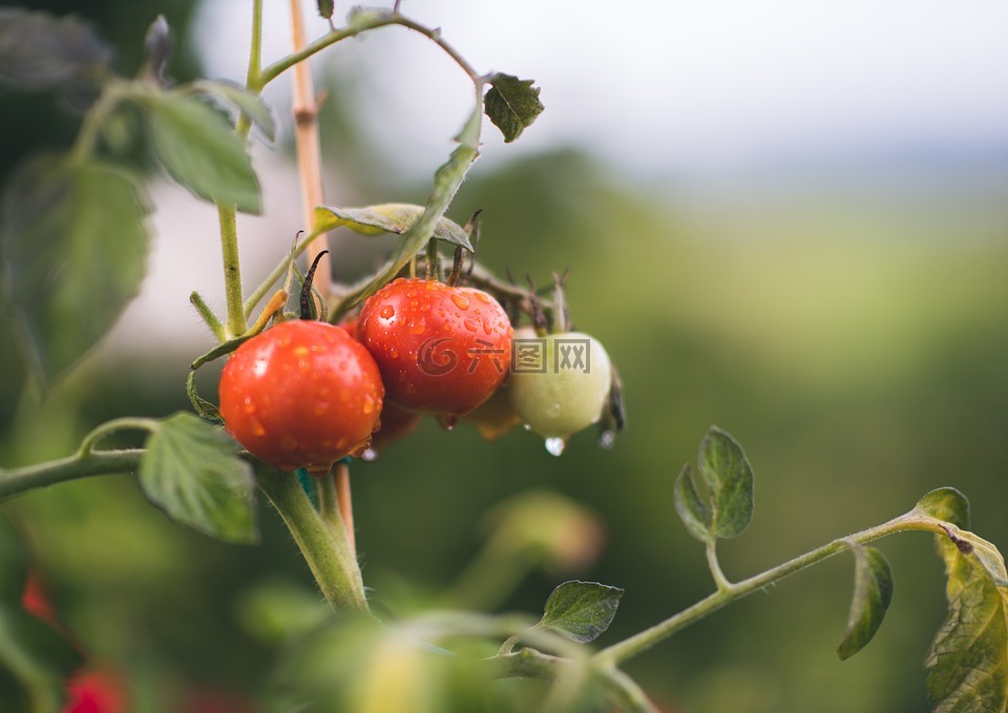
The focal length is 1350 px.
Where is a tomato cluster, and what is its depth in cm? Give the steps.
Pixel: (399, 376)
Opposite edges: (219, 392), (607, 360)
Apparent size = √((607 - 219)² + (392 - 360)²) = 389 px
Physical size ≈ 8.6 cm
Distance from the camera = focal length · physical size / apparent size = 1350 · 8.6 / 389 = 29.8 cm
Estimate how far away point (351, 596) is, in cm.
28.6
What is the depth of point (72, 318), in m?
0.24
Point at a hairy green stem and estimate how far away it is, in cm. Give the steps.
Pixel: (758, 584)
Opposite edges: (594, 656), (935, 518)
Apparent size = √((935 - 594)² + (656 - 518)²) = 368 px
Physical size ≈ 7.4 cm
Distance from the camera = focal length · physical size / apparent size = 1350 · 7.4 / 368 = 27.1 cm
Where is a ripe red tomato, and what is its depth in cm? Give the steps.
Pixel: (301, 394)
Opposite edges: (222, 396), (383, 394)
Apparent size = √((383 - 222)² + (396 - 394)²) = 161 px
Physical size ≈ 3.3 cm
Distance from the camera = focal length · physical size / apparent size = 1350 · 3.3 / 161 = 27.7 cm
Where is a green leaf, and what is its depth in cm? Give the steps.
Pixel: (429, 213)
Opposite edges: (341, 312), (480, 108)
Apparent size = √((480 - 341)² + (312 - 108)²) = 247 px
Physical size ≈ 5.0 cm
Distance from the camera = focal length · physical size / apparent size = 1350 · 5.0 / 247 = 27.3 cm
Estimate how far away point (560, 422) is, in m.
0.33
